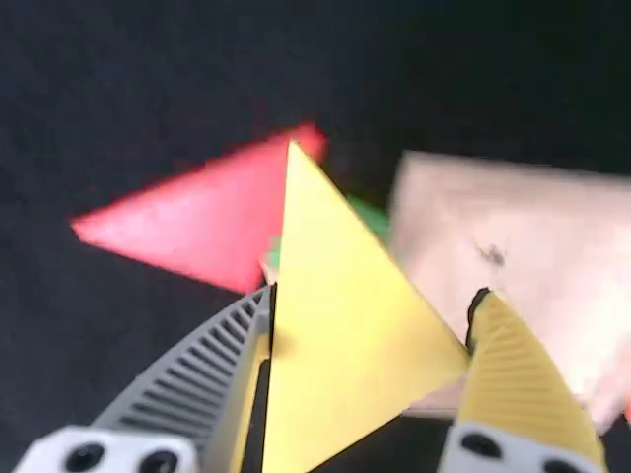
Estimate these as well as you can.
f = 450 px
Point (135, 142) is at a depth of 5.7 in.
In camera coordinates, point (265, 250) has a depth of 6.3 in.
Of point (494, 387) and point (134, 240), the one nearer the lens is point (494, 387).
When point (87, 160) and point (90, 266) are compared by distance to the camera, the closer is point (87, 160).
